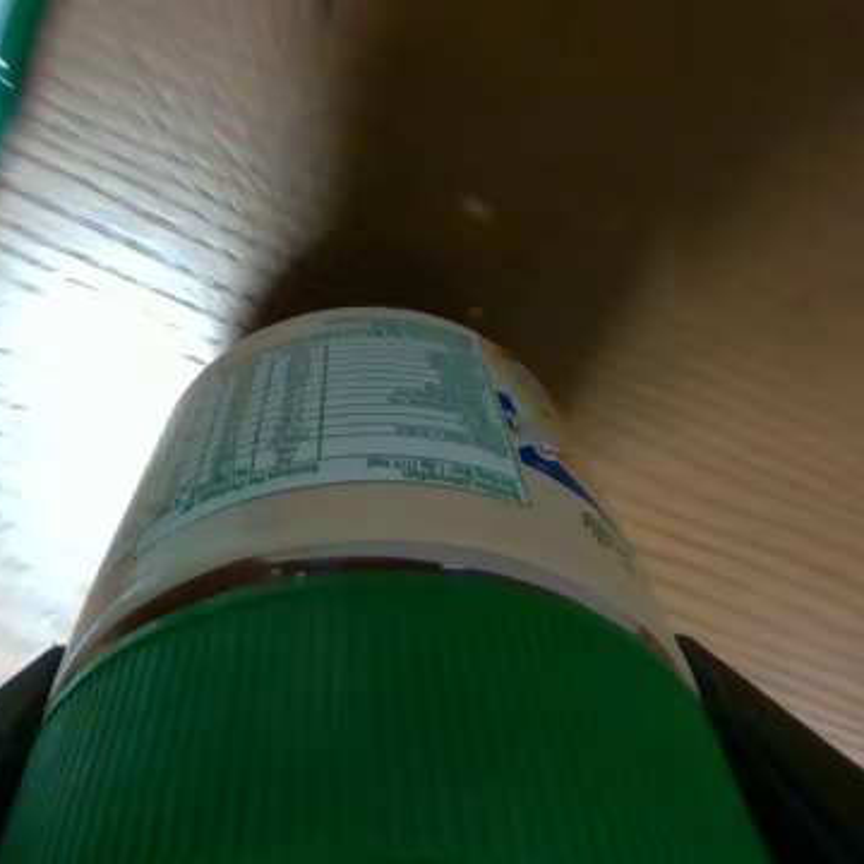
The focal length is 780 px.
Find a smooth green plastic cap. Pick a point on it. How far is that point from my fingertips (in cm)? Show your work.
Where the fingertips would meet: pixel (358, 715), depth ≈ 9.5 cm
Smooth green plastic cap: pixel (363, 716), depth ≈ 5.3 cm
Forward = object depth - fingertip depth = 5.3 - 9.5 = -4.2 cm
Right of the fingertips ≈ 0.0 cm
Down from the fingertips ≈ -1.5 cm
Distance = √(forward² + right² + down²) = √((-4.2)² + 0.0² + (-1.5)²) = 4.5 cm
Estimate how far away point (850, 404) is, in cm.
14.4
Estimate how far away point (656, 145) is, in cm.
12.3
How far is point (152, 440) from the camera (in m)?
0.14
